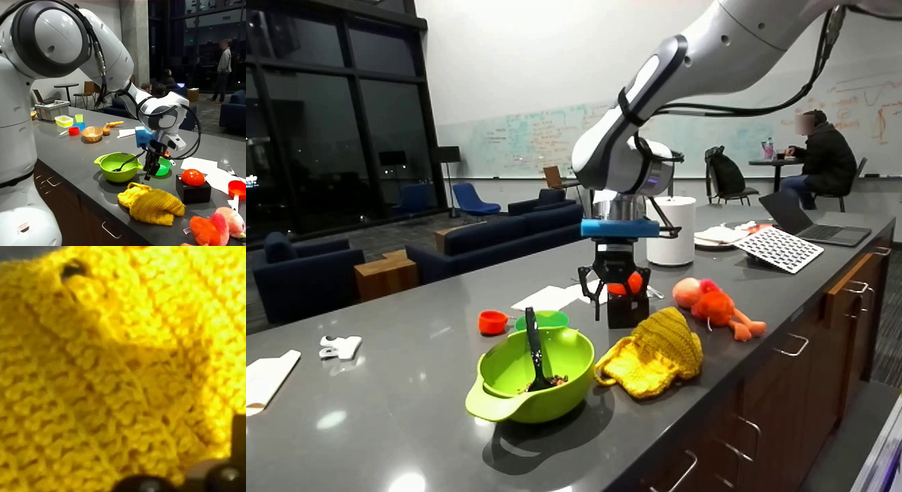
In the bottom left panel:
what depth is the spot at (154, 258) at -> 9.2 inches
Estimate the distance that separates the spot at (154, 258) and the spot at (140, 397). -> 2.7 inches
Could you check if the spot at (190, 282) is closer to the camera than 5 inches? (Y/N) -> N
